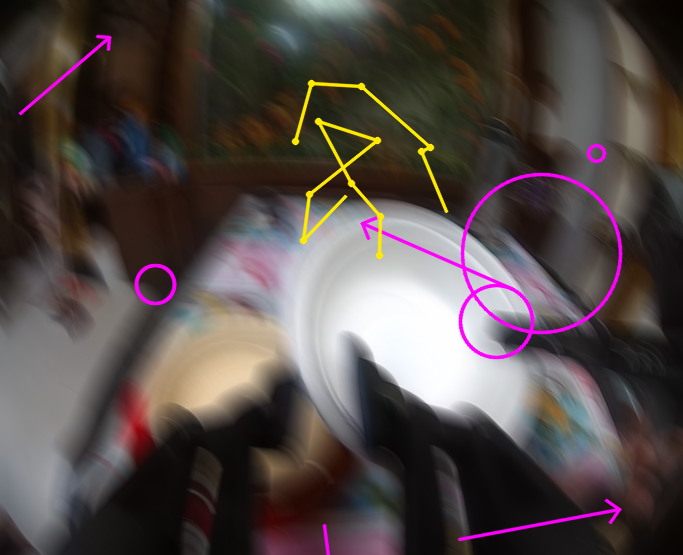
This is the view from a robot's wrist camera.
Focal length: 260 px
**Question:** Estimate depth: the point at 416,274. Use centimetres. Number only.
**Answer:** 16.8

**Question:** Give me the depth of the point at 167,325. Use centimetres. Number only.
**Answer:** 31.3

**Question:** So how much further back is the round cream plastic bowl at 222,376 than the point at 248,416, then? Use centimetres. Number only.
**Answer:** 14.7

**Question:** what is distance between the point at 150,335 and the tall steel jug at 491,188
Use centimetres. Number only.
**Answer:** 74.9

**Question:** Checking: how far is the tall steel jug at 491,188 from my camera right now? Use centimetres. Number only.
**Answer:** 53.1

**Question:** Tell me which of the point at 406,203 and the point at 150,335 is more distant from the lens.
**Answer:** point at 406,203

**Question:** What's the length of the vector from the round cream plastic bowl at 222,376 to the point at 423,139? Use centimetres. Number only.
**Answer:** 152.3

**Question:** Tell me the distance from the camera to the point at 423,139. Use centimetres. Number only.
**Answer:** 127.4

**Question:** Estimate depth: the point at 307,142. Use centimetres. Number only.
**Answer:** 129.4

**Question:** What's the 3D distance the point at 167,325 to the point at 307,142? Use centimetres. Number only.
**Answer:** 127.8

